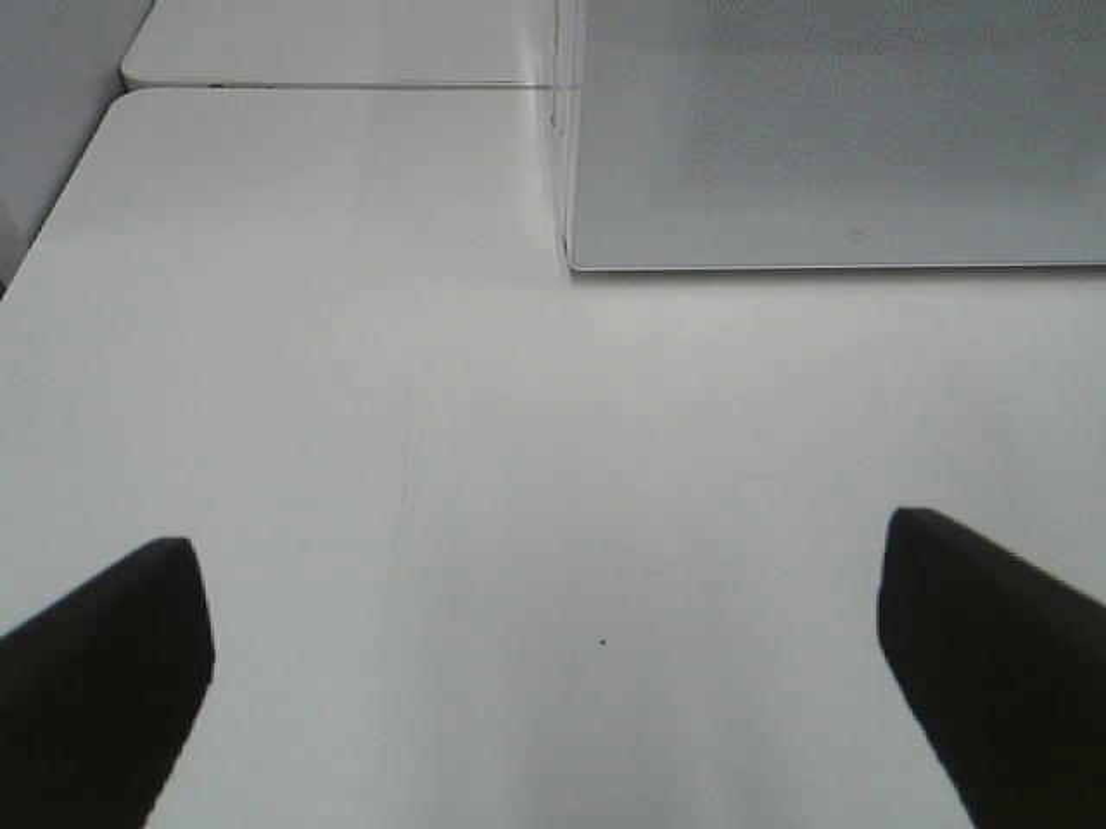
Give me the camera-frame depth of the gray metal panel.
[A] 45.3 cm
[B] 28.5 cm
A
